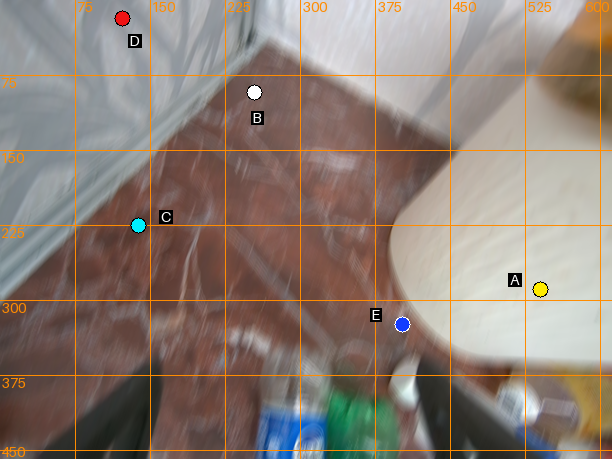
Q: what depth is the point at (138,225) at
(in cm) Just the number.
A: 27.7
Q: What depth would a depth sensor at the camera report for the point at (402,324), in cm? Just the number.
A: 32.7
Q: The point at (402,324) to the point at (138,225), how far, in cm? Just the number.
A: 33.1
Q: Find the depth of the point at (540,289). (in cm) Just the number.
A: 20.6
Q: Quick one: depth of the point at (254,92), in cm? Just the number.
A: 42.7
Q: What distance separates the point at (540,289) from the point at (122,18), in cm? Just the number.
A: 48.6
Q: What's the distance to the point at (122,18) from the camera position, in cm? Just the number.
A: 28.7
